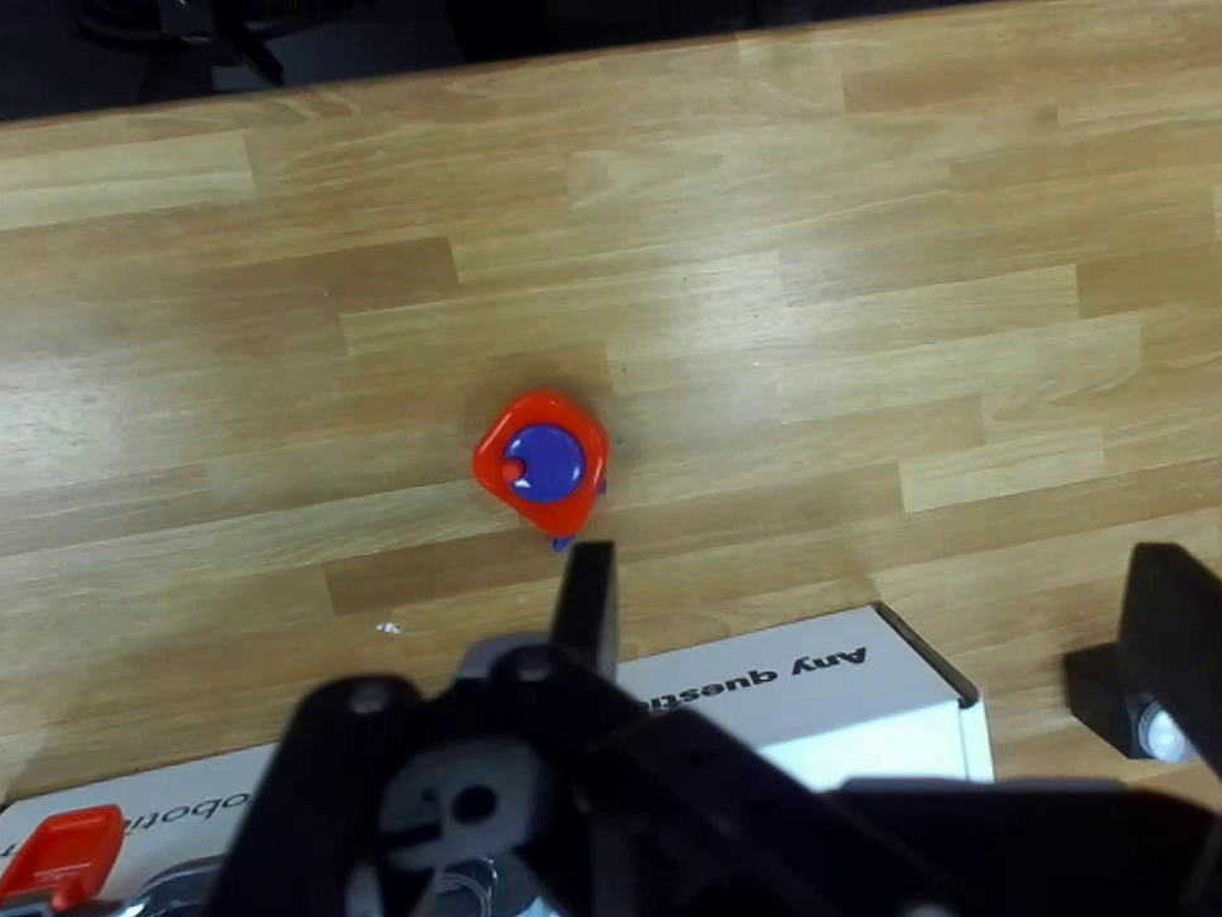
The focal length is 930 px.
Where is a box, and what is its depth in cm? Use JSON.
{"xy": [872, 693], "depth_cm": 37.3}
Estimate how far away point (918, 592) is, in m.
0.470
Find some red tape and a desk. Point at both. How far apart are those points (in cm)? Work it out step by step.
Red tape: pixel (544, 461), depth ≈ 39.7 cm
Desk: pixel (713, 320), depth ≈ 42.9 cm
Offset across the image ≈ 9.7 cm
Depth offset = 42.9 − 39.7 = 3.2 cm
Straight-line distance = √(offset across the image² + depth offset²) = √(9.7² + 3.2²) = 10.2 cm
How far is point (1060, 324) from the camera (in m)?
0.453
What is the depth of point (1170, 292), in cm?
45.7
